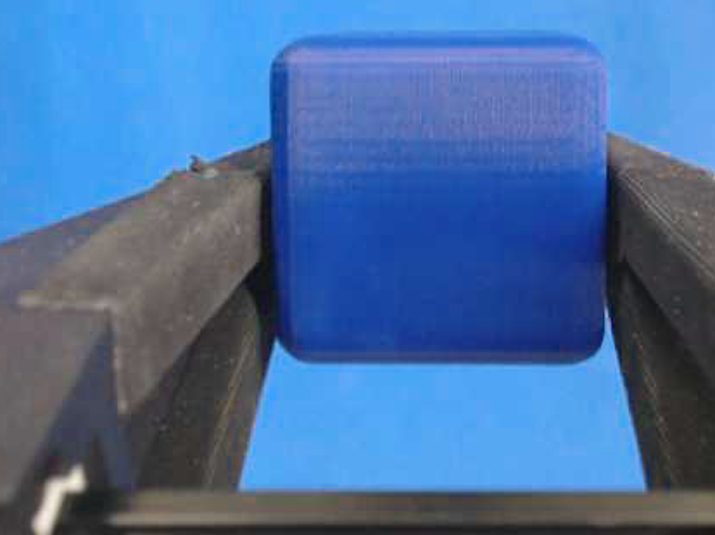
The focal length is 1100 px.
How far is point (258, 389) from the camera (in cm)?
14.4
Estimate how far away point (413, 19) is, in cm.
34.9
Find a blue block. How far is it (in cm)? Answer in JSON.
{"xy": [439, 159], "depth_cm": 13.4}
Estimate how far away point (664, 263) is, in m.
0.119
